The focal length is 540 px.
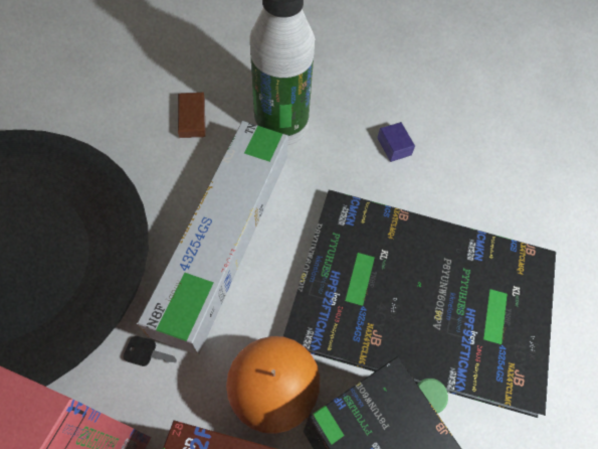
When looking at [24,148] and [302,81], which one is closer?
[302,81]

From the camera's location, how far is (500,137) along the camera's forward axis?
525 millimetres

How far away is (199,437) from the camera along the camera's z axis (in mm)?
322

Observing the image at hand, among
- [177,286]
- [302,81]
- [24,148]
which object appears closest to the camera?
[177,286]

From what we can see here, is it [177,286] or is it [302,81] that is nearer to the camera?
[177,286]

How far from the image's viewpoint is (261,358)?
362 mm

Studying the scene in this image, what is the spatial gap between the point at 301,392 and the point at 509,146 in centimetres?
32.4

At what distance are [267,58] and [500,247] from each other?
249mm

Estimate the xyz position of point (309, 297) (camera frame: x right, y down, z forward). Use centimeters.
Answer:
(0.8, 5.8, 42.9)

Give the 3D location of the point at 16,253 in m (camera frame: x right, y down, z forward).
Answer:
(-0.226, 0.023, 0.449)

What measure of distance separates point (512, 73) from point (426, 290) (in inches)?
11.07

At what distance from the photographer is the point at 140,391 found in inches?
16.02

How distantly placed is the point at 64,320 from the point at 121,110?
0.207 m

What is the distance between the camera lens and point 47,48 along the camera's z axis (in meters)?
0.552

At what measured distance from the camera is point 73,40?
1.832 ft

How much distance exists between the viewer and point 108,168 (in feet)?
1.547

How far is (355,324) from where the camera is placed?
16.53 inches

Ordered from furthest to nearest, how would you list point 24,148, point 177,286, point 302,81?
1. point 24,148
2. point 302,81
3. point 177,286

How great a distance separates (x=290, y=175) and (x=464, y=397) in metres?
0.240

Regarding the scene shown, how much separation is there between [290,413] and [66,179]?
27.9 cm

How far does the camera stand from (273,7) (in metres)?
0.381

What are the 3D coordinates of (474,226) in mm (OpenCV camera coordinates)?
(160, 1, 479)
